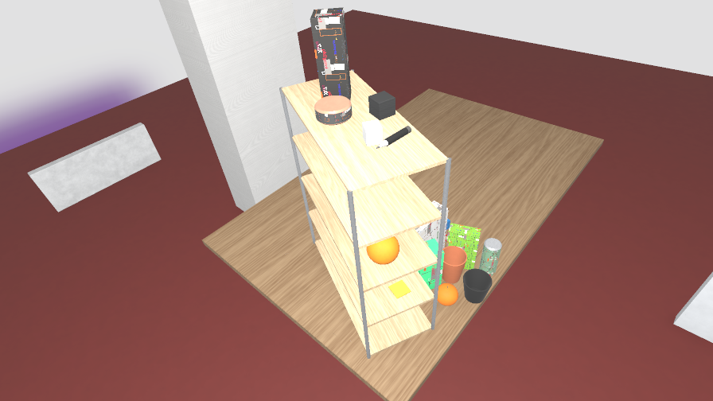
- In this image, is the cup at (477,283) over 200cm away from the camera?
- no
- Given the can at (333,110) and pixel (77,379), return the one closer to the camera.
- the can at (333,110)
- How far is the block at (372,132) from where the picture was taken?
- about 80cm
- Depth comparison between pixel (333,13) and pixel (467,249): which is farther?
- pixel (467,249)
